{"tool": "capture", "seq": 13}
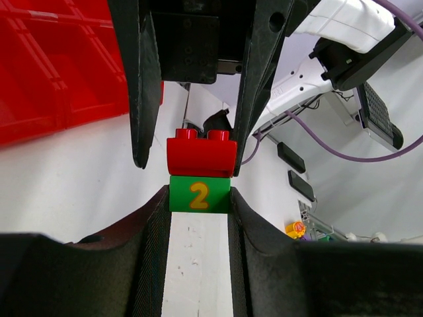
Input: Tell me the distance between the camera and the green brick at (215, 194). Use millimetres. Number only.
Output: 138
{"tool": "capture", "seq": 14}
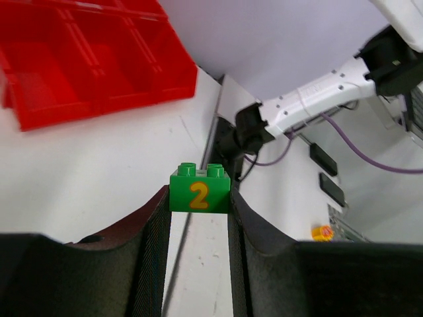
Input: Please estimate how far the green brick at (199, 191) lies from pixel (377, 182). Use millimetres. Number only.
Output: 1369
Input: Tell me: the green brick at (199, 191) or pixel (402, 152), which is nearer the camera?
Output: green brick at (199, 191)
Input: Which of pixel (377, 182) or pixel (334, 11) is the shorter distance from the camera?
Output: pixel (334, 11)
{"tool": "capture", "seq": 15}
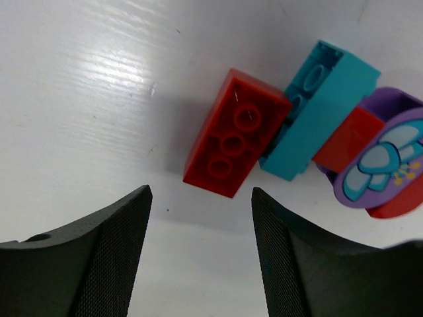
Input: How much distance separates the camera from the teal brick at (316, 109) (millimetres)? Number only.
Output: 112
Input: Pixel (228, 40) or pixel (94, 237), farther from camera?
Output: pixel (228, 40)
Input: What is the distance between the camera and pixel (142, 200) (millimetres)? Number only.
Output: 132
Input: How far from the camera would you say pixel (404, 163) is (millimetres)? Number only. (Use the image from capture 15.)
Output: 127
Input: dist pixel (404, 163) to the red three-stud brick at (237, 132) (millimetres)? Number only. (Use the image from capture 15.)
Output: 85
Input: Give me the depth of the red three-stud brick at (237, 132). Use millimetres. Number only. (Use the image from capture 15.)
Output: 128
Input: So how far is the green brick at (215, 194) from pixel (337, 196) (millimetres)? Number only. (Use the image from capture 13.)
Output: 1511
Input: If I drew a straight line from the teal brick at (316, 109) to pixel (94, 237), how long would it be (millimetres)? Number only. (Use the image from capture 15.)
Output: 100
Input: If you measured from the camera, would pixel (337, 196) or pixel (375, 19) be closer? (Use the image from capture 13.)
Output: pixel (375, 19)
